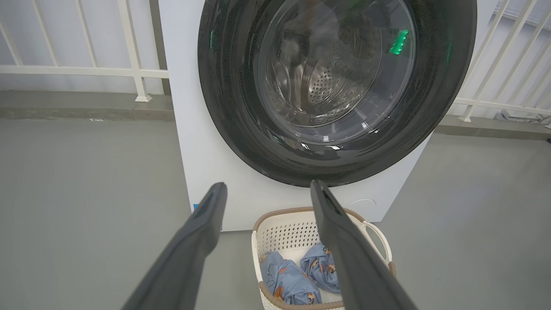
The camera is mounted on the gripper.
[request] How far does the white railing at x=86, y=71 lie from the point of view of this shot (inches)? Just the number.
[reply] 41.2
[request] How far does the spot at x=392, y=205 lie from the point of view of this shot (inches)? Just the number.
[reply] 29.7
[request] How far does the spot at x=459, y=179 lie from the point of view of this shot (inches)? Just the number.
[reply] 37.2
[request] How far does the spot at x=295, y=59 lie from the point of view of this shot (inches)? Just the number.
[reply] 15.5
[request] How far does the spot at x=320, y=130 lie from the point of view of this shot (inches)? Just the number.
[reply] 18.6
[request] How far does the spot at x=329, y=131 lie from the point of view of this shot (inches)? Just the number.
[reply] 18.6
